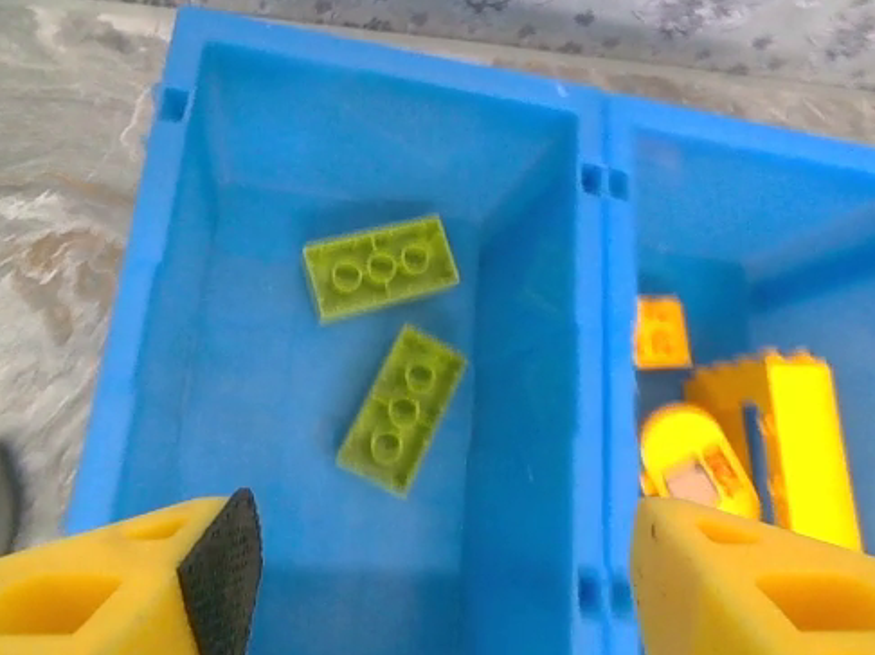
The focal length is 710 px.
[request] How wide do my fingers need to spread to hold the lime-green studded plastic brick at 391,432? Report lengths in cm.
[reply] 3.2 cm
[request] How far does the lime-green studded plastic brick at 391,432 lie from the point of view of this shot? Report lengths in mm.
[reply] 294 mm
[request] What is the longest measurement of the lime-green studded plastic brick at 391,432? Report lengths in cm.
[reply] 6.5 cm
